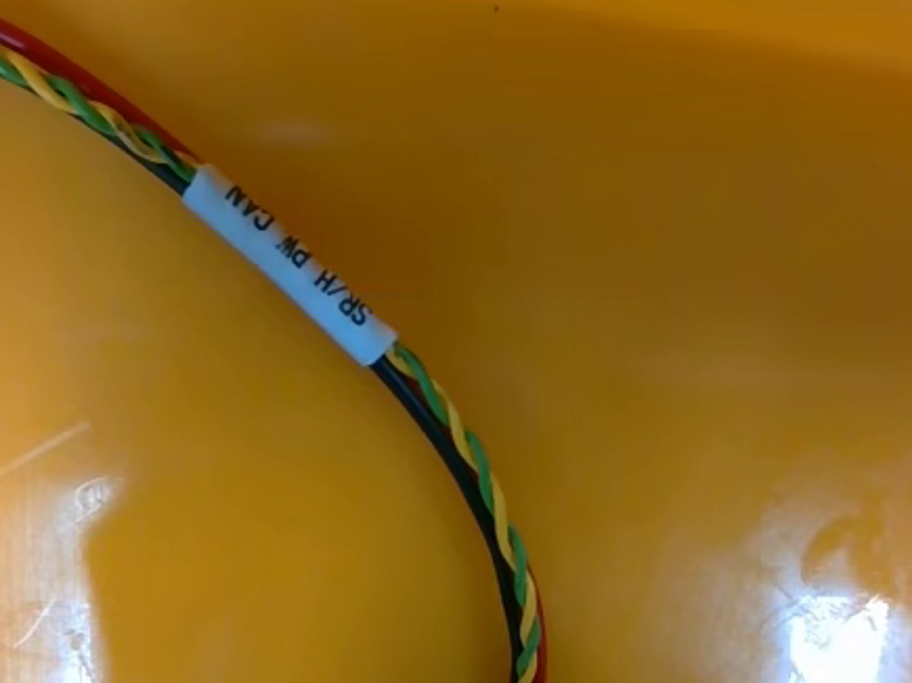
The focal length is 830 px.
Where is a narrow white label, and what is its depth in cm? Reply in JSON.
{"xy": [261, 237], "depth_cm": 7.7}
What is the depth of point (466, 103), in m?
0.08
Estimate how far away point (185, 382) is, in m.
0.09
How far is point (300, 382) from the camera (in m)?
0.09
